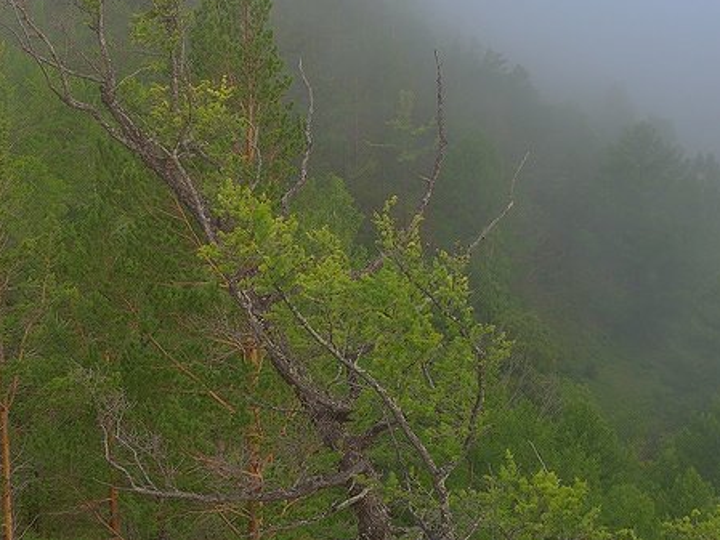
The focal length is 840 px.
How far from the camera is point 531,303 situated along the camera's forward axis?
55420 mm

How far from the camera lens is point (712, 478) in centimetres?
2956

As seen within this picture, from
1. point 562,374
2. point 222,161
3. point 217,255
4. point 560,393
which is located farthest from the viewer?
point 562,374

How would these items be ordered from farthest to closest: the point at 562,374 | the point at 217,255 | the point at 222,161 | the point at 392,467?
1. the point at 562,374
2. the point at 392,467
3. the point at 222,161
4. the point at 217,255

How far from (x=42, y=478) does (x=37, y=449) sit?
1.63 ft

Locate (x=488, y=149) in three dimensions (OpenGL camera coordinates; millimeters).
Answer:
(6961, 7032, -48709)

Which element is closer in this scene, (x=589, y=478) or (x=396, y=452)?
(x=396, y=452)

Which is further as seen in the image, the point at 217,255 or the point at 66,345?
the point at 66,345

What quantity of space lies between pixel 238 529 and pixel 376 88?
2069 inches

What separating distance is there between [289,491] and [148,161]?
357 centimetres

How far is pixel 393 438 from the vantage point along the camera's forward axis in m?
9.20

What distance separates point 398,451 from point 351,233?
47.2ft

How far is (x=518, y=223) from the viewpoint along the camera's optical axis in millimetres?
61316

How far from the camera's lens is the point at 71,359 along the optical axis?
497 inches

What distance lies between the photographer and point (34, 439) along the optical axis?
13463 mm

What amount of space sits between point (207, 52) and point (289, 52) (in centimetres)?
4487

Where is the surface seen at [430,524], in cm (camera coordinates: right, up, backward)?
(52, -211, -783)

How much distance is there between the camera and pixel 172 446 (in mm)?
9893

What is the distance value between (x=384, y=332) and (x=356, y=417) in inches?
85.4

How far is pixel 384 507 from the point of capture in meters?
9.43

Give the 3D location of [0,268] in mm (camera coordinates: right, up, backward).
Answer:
(-5092, 2, -11306)

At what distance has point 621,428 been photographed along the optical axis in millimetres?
38215
